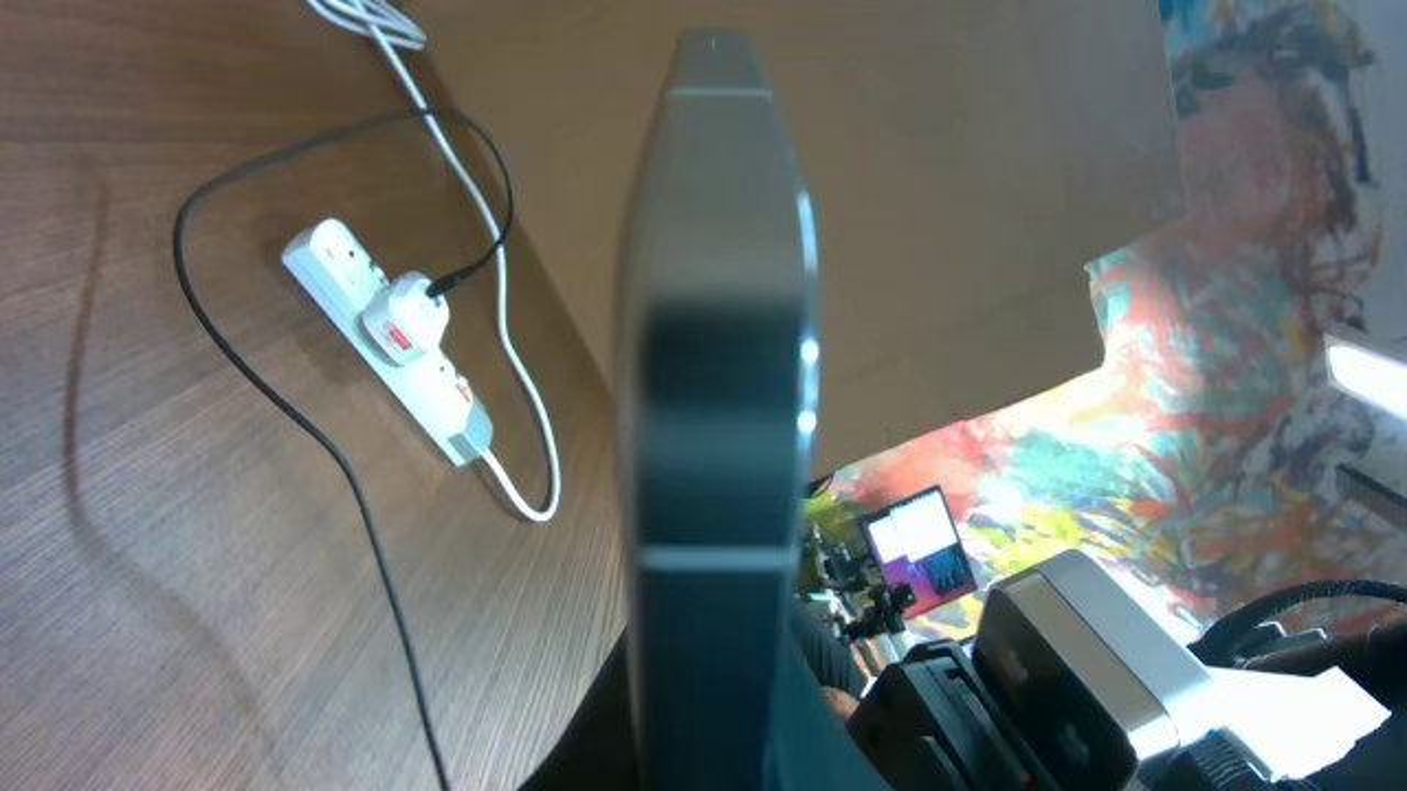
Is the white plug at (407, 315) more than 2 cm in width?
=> yep
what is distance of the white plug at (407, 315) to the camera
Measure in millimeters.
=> Its depth is about 483 mm.
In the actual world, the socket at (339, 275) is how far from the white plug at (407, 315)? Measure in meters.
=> Around 0.050 m.
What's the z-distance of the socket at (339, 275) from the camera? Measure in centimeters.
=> Somewhere near 47.5 cm.
